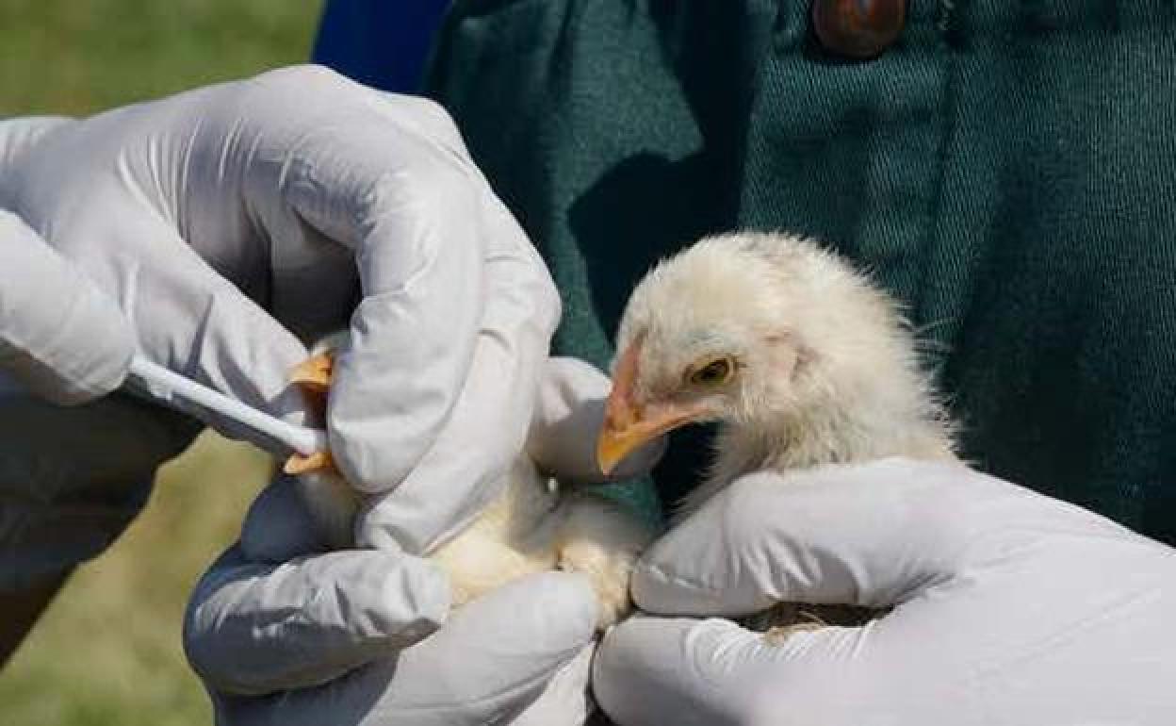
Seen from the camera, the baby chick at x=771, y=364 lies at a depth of 545 mm.
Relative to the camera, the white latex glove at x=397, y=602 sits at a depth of 507 mm.
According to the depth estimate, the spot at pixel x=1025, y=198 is 529 mm from the camera.
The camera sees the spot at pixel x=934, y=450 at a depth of 542 mm.
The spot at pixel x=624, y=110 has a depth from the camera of 577 mm.
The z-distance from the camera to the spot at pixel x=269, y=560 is 547 mm.
